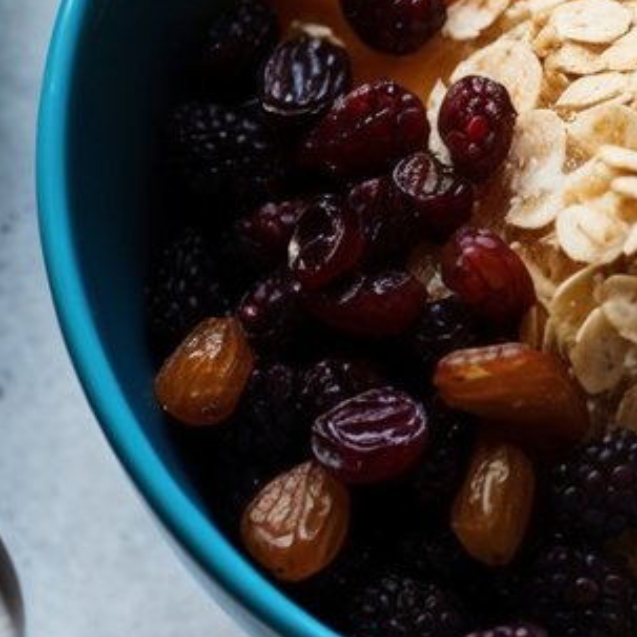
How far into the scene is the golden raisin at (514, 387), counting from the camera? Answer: ~52.4 centimeters
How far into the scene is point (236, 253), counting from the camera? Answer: ~55.3 centimeters
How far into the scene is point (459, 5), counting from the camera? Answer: ~57.0 centimeters
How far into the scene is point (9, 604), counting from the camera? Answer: ~57.7 centimeters
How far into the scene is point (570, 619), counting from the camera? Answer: ~52.4 centimeters
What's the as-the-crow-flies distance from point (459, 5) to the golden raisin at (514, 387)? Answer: ~7.2 centimeters
